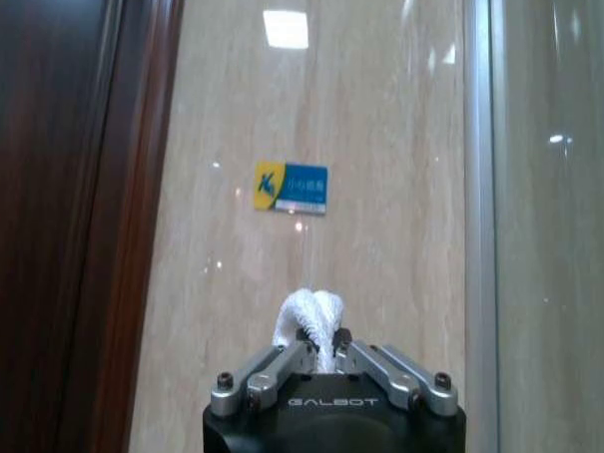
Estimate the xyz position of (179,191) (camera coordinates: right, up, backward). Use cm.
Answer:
(-21.3, 4.6, -56.5)

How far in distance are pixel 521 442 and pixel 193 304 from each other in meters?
0.52

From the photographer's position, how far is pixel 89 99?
1.904 ft

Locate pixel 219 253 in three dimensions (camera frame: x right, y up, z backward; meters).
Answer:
(-0.138, -0.035, -0.541)

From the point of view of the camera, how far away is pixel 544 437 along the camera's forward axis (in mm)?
439

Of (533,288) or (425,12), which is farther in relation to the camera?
(425,12)

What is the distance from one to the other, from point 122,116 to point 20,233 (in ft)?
0.71

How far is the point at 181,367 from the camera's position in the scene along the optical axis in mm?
515

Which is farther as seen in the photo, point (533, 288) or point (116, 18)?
point (116, 18)

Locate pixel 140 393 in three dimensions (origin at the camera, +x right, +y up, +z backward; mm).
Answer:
(-256, -199, -511)

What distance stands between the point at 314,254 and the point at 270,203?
10.1 cm

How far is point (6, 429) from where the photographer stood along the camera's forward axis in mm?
504

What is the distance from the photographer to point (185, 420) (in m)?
0.50

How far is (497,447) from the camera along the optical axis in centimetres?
46.3

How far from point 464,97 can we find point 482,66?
0.184 ft

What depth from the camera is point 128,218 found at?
22.91 inches

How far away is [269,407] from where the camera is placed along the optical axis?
0.399 feet

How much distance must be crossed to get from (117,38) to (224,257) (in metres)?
0.38

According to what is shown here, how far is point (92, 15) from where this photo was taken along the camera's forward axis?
59.8 cm

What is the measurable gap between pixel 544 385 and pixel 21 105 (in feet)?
2.83
